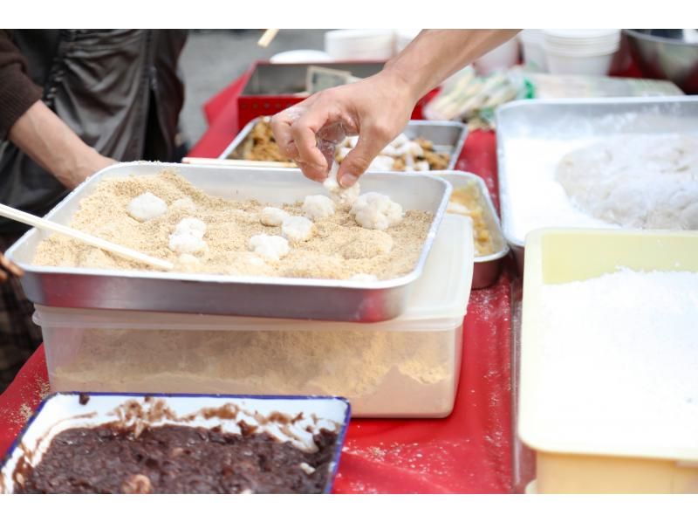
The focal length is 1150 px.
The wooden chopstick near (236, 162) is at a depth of 150 cm.
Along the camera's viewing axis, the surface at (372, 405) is 108 cm out.
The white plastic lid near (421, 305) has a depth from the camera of 105 cm.
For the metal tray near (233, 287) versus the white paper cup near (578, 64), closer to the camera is the metal tray.
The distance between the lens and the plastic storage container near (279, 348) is 106 cm.
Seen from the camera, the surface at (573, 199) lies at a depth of 146 cm.
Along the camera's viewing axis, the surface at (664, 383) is 102 cm out.
